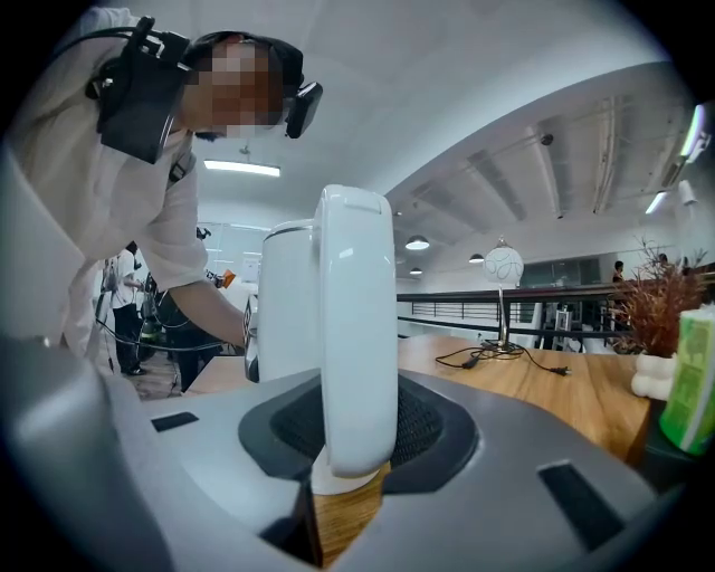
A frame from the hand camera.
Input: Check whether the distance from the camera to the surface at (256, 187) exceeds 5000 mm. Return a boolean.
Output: false
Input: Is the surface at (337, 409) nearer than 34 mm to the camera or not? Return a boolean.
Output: false
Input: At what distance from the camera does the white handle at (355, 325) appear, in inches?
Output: Somewhere near 2.9 in.
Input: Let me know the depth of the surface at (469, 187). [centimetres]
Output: It's roughly 300.9 cm from the lens.
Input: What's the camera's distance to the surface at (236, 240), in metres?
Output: Roughly 2.953 m.
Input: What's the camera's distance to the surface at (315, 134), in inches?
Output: 88.4 in from the camera.
